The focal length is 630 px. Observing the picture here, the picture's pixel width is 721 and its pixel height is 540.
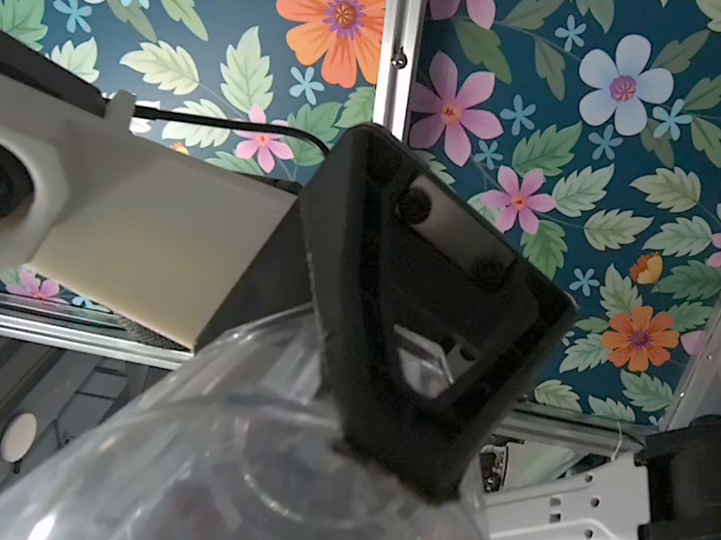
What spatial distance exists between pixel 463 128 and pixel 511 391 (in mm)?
509

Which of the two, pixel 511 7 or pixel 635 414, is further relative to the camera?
pixel 635 414

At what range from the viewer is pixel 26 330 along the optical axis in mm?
838

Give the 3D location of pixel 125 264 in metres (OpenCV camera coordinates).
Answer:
(-0.058, -0.001, 0.182)

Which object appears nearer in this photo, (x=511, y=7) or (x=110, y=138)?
(x=110, y=138)

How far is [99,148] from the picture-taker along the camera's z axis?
16.8 centimetres

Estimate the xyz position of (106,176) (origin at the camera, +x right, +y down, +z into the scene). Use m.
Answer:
(-0.058, -0.021, 0.172)

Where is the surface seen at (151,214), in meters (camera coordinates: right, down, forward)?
(-0.051, -0.014, 0.180)

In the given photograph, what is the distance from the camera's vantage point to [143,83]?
67.8cm

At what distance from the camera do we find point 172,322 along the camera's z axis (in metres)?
0.189

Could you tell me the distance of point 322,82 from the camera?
628mm

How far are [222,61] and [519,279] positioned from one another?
1.780 ft

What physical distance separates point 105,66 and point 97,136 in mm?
563

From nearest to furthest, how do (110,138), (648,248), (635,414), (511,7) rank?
(110,138), (511,7), (648,248), (635,414)

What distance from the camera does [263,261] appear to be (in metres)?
0.161

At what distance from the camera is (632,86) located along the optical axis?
1.819 feet

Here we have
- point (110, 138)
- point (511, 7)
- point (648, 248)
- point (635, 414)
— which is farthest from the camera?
point (635, 414)

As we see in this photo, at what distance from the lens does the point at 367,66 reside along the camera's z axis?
609 mm

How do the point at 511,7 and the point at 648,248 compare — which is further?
the point at 648,248

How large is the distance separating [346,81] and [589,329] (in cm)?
36.9

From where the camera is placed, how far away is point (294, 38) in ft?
2.016

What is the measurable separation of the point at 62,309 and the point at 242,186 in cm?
73.1
